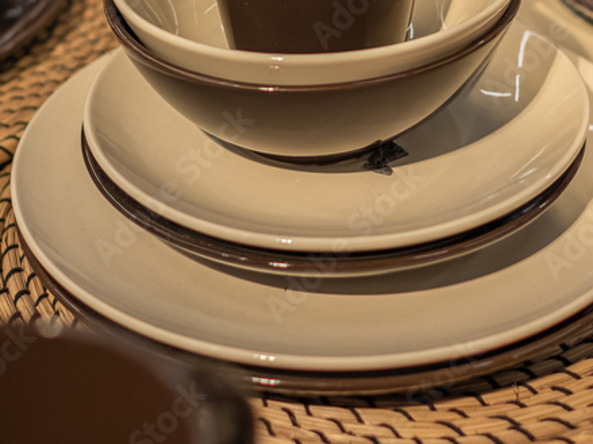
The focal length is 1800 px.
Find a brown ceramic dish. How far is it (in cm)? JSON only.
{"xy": [311, 258], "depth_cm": 66.9}
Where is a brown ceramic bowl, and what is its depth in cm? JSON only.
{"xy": [310, 104], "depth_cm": 67.8}
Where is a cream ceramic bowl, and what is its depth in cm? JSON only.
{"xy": [201, 43], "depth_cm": 72.9}
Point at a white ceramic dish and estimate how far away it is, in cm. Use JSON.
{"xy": [346, 308], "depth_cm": 69.0}
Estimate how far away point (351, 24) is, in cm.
72.3
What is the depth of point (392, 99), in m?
0.683
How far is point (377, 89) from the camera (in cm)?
67.5
